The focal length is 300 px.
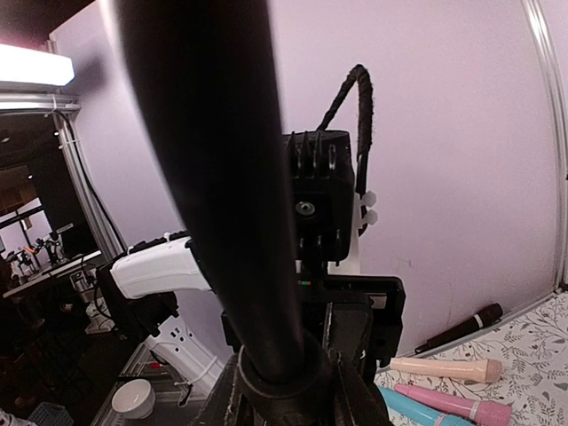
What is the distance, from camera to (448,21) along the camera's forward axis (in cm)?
43.7

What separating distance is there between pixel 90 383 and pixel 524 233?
9.658 ft

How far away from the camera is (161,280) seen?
0.314 m

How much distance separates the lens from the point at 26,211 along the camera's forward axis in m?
2.668

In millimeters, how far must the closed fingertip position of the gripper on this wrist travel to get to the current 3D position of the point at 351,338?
42

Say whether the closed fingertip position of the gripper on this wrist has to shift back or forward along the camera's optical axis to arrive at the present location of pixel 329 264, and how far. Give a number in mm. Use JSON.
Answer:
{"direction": "forward", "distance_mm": 89}

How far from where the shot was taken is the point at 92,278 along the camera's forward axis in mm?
669

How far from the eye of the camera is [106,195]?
55.5cm

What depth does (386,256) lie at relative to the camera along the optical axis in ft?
1.872

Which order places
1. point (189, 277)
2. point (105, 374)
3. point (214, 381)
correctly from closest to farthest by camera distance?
point (189, 277), point (214, 381), point (105, 374)

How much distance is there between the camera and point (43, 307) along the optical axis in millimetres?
2171

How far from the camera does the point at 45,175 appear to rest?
1.921ft

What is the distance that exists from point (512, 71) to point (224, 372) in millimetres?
697

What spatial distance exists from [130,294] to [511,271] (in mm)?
775

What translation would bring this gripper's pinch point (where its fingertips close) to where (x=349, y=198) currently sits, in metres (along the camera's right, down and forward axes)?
(0.021, -0.057, 0.012)

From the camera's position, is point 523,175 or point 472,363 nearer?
point 472,363

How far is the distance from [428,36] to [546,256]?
1.965 ft

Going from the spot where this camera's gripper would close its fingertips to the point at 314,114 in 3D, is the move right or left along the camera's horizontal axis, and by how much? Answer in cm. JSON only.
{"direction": "right", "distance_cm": 4.9}

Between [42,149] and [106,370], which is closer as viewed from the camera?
[42,149]

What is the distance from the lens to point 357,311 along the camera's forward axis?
0.133 metres

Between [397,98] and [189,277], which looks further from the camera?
[397,98]

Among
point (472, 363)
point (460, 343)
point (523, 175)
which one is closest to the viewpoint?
point (472, 363)

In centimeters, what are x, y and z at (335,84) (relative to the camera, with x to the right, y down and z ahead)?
(8.6, -21.8, 48.5)

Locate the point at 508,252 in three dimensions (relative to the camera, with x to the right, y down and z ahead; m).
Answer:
(0.511, 0.094, 0.559)

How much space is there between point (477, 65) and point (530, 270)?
0.503 meters

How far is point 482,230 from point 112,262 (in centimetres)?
68.0

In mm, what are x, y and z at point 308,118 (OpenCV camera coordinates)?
(40, -160, 504)
